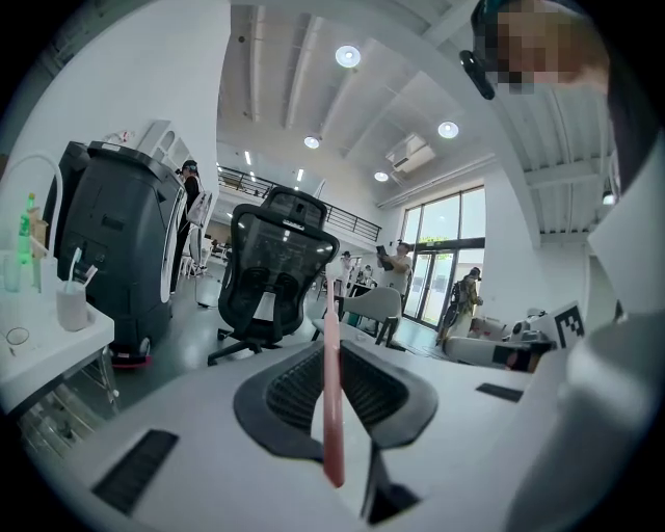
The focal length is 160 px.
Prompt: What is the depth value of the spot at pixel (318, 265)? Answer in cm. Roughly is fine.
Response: 80 cm

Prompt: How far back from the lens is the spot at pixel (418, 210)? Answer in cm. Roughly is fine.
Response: 533 cm

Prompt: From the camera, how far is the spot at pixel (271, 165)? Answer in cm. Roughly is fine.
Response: 509 cm

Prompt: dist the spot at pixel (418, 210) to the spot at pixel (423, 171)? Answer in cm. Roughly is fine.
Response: 144 cm

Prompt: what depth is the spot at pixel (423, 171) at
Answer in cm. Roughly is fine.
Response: 438 cm

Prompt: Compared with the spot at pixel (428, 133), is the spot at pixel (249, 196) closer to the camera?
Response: No

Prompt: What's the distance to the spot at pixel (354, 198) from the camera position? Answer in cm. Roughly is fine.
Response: 608 cm

